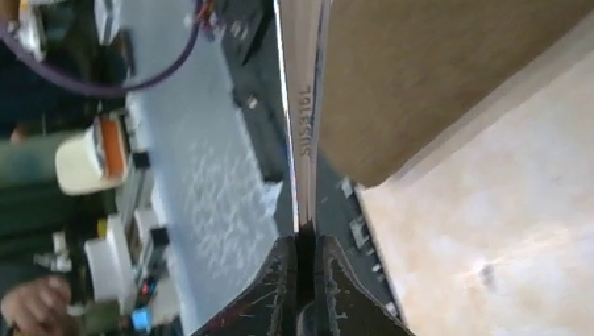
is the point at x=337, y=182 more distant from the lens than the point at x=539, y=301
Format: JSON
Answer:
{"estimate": true}
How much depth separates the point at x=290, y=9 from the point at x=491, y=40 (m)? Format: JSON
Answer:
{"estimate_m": 0.060}
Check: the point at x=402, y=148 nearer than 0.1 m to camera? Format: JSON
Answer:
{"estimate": false}
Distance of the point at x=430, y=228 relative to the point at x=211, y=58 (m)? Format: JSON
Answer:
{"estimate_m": 0.317}
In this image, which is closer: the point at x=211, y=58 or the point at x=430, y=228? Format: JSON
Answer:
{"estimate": "point at x=430, y=228"}
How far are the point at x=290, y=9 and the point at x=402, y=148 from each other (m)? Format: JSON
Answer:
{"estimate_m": 0.134}
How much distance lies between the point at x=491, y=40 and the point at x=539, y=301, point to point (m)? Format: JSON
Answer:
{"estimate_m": 0.101}
